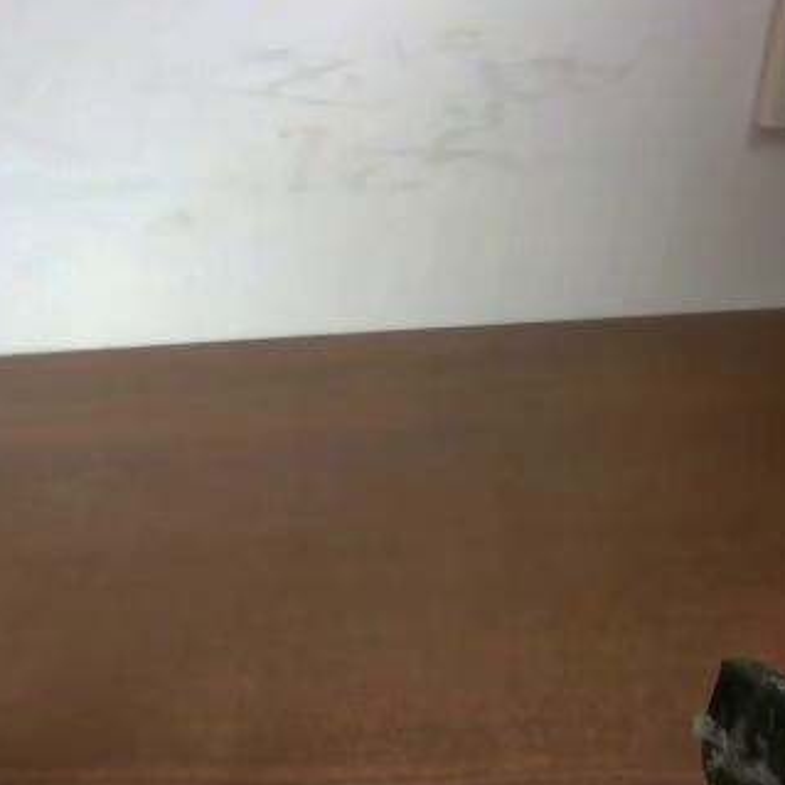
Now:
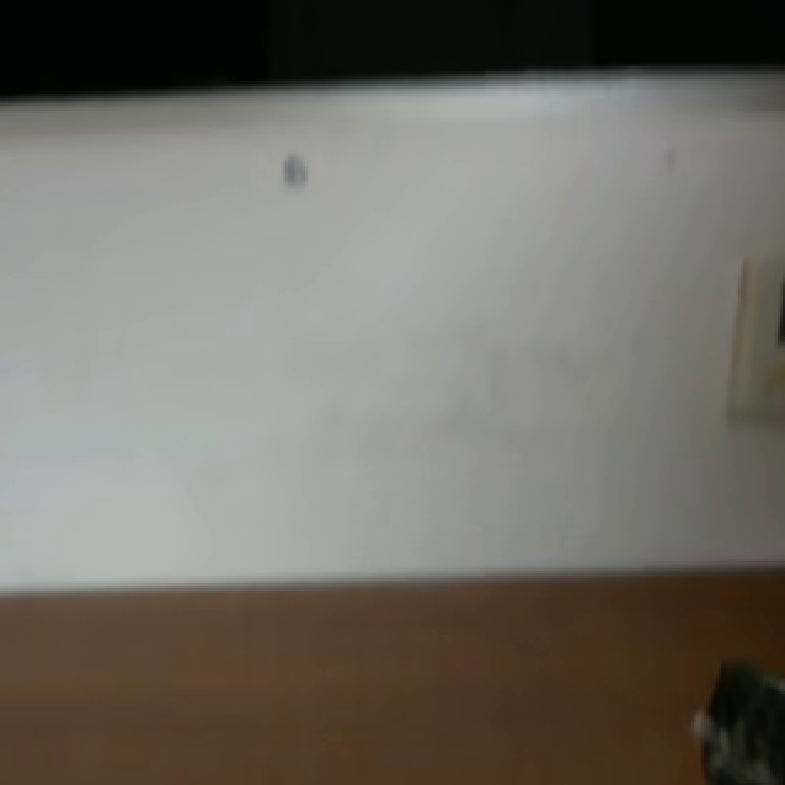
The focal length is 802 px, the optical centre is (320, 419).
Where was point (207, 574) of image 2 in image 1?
[184, 336]
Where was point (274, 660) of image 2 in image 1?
[258, 411]
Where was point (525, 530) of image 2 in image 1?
[524, 276]
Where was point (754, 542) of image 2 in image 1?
[768, 283]
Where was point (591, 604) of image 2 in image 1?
[594, 348]
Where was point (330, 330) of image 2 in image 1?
[306, 44]
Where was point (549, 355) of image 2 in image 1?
[557, 68]
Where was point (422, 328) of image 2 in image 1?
[411, 37]
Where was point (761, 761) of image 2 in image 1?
on the gripper
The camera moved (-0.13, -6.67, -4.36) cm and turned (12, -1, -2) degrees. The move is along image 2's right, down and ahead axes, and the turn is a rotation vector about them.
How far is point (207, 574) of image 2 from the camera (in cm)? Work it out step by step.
Same point in image 1: (184, 336)
Lens distortion: small
Corrected for the turn = (184, 336) rotated by (-12, 1, 2) degrees = (198, 500)
Disparity in y = 500 − 574 = -74 px
Pixels from centre = 500 − 419 = 81 px
Depth = (focal length × move down − pixels from centre × move ahead) ÷ disparity = (802 × (-6.67) − 81 × (-4.36)) ÷ (-74) = (-5349.34 − (-353.16)) ÷ (-74) = -4996.18 ÷ (-74) = 67.5 cm
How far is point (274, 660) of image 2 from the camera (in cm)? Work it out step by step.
Same point in image 1: (258, 411)
Lens distortion: small
Corrected for the turn = (258, 411) rotated by (-12, 1, 2) degrees = (268, 579)
Disparity in y = 579 − 660 = -81 px
Pixels from centre = 579 − 419 = 160 px
Depth = (focal length × move down − pixels from centre × move ahead) ÷ disparity = (802 × (-6.67) − 160 × (-4.36)) ÷ (-81) = (-5349.34 − (-697.6)) ÷ (-81) = -4651.74 ÷ (-81) = 57.4 cm
